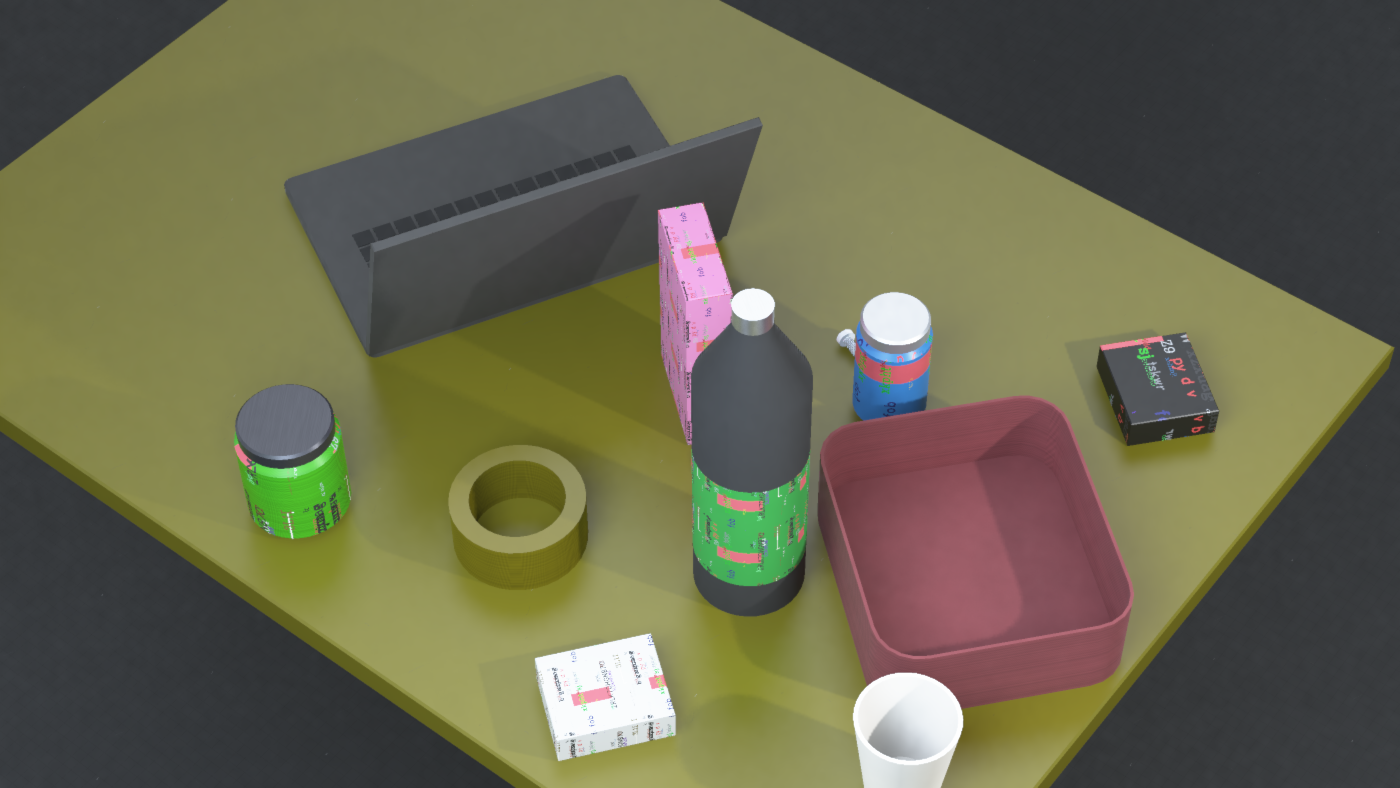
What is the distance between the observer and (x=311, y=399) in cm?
207.0

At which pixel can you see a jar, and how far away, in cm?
[292,461], 203.7 cm

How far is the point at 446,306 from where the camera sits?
2196 mm

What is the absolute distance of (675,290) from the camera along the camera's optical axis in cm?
208.2

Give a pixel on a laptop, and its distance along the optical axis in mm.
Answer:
(516, 231), 2116 mm

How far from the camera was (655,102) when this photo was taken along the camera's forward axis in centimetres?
243.2

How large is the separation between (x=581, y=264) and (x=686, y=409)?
0.178 meters

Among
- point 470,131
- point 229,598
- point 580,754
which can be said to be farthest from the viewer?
point 229,598

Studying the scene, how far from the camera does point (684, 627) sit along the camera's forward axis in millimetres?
2054

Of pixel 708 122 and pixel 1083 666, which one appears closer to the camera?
pixel 1083 666

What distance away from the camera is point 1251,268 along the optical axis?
3116mm

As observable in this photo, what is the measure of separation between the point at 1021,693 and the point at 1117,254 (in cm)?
47.5

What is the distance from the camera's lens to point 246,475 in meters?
2.065

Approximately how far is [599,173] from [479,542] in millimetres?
304

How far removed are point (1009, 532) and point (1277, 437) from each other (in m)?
0.247

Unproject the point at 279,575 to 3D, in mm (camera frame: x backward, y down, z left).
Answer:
(-2088, 142, 330)

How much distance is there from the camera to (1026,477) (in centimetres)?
214.3

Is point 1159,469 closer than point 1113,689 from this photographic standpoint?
No

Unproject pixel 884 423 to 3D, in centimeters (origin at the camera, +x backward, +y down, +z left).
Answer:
(-209.3, 2.3, -14.5)
